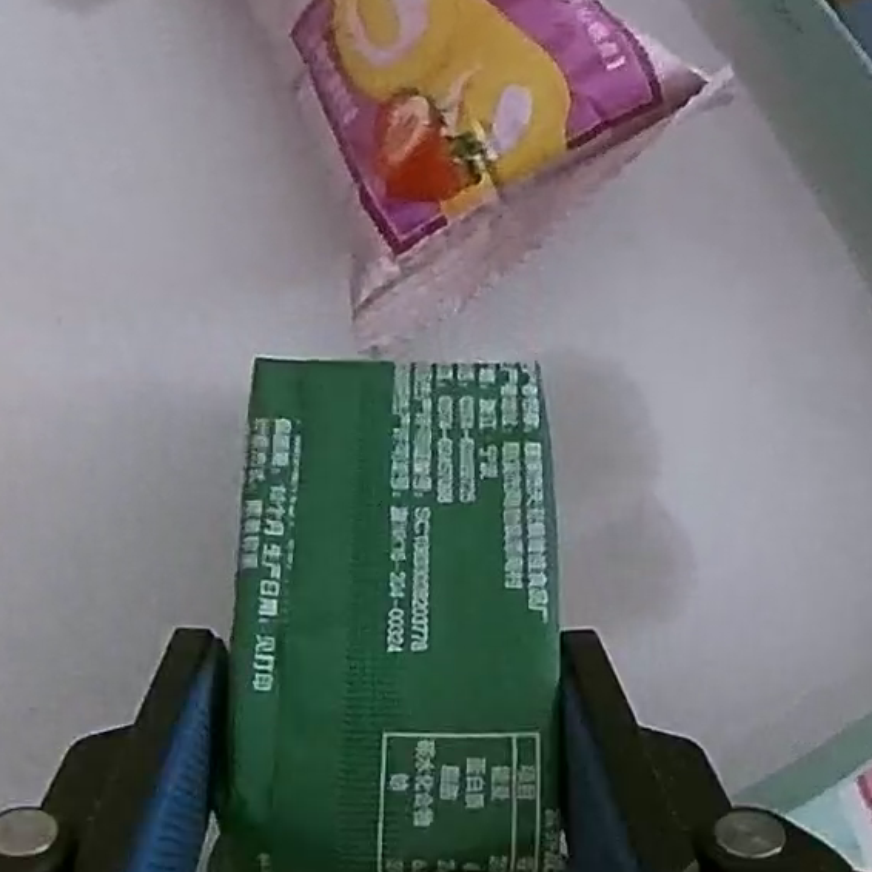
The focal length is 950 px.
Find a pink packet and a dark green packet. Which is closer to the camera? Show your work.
Pink packet: pixel (479, 94), depth ≈ 12.8 cm
Dark green packet: pixel (395, 657), depth ≈ 10.8 cm
Depths: 10.8 < 12.8
Answer: dark green packet
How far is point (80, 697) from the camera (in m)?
0.146
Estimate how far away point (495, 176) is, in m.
0.132
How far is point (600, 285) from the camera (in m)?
0.156
